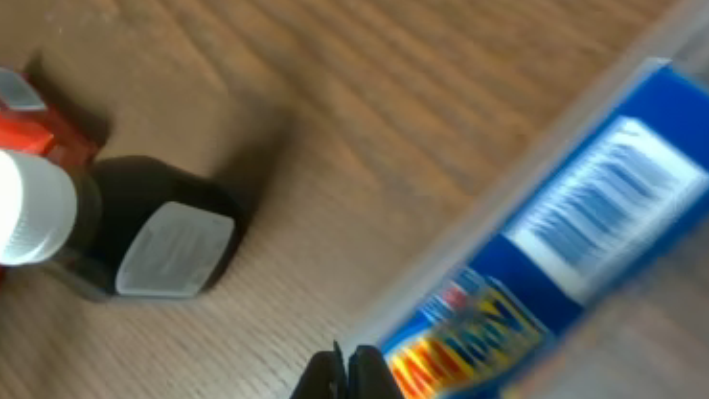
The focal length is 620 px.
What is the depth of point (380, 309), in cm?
23.3
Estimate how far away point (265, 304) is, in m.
0.248
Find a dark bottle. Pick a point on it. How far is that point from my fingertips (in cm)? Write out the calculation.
Where the fingertips would meet: at (343, 398), depth ≈ 9.5 cm
Dark bottle: at (135, 223), depth ≈ 19.4 cm
Ahead = object depth − fingertip depth = 19.4 − 9.5 = 9.9 cm
Right of the fingertips ≈ -6.5 cm
Down from the fingertips ≈ -1.8 cm
Distance = √(ahead² + right² + down²) = √(9.9² + (-6.5)² + (-1.8)²) = 12.0 cm
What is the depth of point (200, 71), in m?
0.281
